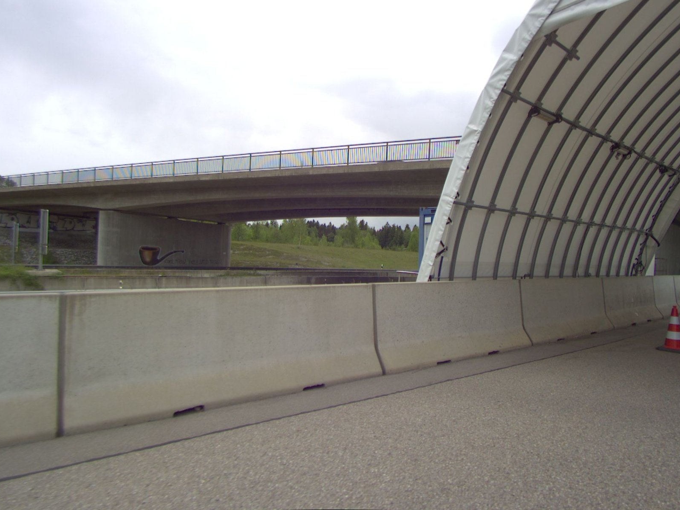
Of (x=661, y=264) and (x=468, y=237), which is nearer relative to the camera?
(x=468, y=237)

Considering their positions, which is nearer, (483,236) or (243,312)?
(243,312)

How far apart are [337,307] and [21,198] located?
54.6 m

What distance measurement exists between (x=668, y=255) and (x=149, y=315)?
28645 mm

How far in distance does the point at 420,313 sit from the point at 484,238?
2739 millimetres

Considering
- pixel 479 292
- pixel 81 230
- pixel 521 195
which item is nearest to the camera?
pixel 479 292

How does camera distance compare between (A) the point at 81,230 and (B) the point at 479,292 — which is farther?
(A) the point at 81,230

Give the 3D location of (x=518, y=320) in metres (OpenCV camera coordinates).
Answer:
(3.21, 1.13, 7.54)

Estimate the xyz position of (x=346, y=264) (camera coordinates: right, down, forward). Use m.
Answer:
(0.94, 1.45, 62.51)

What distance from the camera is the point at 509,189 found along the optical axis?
7939mm

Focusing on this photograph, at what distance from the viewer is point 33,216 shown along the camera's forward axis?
53.1 meters

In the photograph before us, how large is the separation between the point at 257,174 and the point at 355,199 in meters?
8.26

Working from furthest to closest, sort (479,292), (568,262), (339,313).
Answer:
(568,262) > (479,292) > (339,313)

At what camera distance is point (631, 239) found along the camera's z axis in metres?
12.5

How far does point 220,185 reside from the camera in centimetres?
3230

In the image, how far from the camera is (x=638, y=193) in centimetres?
1134

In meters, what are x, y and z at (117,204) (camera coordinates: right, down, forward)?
(-20.46, -4.46, 38.36)

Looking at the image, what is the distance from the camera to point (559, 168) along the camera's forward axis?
28.1 ft

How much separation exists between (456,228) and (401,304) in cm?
222

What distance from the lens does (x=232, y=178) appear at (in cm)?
2941

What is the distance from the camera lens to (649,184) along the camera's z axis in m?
11.6

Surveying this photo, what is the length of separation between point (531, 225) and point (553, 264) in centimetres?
168

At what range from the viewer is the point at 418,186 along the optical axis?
2549cm
